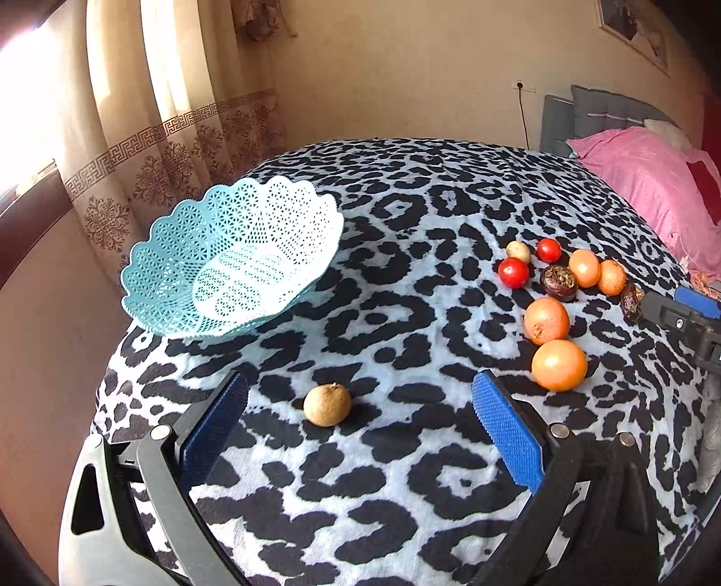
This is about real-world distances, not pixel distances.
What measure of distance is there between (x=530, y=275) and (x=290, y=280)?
0.239 meters

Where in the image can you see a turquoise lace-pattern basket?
(234, 256)

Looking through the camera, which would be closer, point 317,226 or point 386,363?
point 386,363

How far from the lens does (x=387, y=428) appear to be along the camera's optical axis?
156 millimetres

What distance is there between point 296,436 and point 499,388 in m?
0.124

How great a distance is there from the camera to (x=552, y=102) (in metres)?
1.105

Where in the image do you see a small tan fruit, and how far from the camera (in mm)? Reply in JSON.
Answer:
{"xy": [327, 404], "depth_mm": 153}

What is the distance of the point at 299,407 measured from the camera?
17.0 centimetres

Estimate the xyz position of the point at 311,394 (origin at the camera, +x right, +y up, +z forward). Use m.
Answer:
(-0.028, -0.060, 0.160)

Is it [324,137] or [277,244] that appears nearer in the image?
[277,244]

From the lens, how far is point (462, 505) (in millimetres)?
117

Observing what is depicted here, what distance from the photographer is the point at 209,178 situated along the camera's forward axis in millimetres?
819

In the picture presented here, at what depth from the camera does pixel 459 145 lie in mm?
491

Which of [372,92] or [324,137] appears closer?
[372,92]

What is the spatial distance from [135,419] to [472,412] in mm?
245

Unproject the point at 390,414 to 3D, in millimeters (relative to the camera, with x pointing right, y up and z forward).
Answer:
(20, -74, 163)

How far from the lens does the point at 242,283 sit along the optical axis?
0.254 meters

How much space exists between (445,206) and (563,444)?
317 millimetres

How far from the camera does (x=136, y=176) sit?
459 mm
